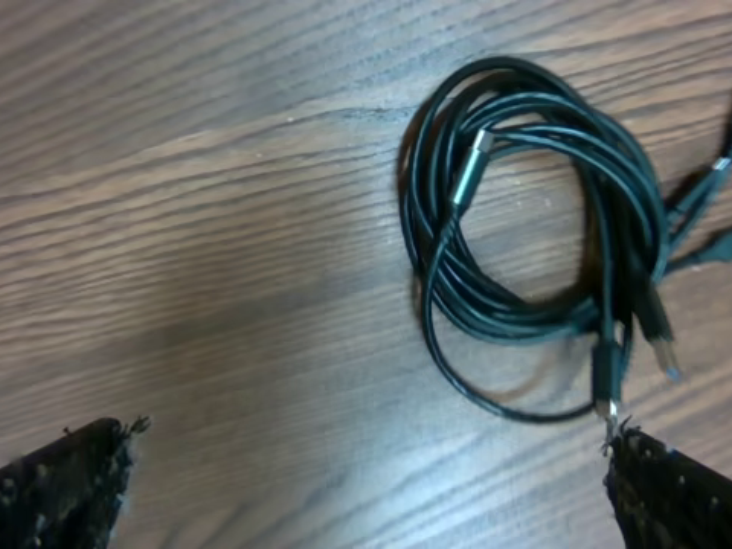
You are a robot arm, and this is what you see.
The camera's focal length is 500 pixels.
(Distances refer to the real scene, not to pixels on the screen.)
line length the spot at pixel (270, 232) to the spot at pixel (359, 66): 78mm
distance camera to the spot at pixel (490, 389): 231mm
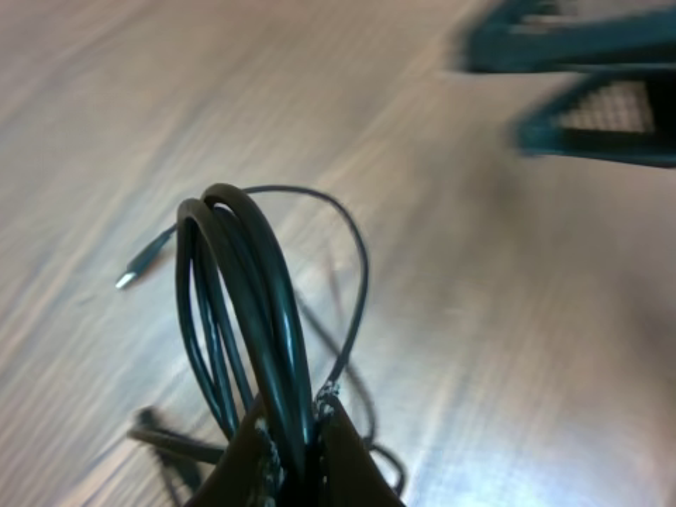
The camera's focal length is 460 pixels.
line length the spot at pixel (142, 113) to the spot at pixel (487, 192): 284mm
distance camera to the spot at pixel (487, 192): 386mm
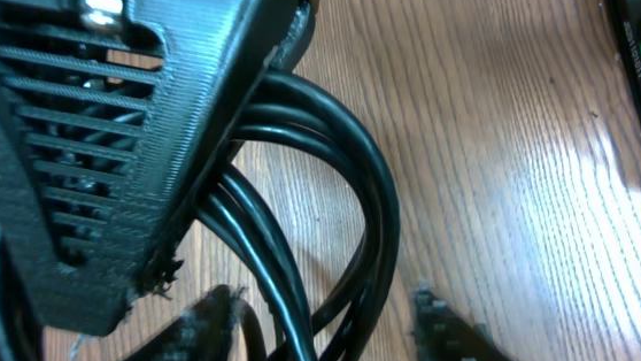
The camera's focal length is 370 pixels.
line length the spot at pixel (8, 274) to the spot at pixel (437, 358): 92mm
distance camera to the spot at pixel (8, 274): 81mm
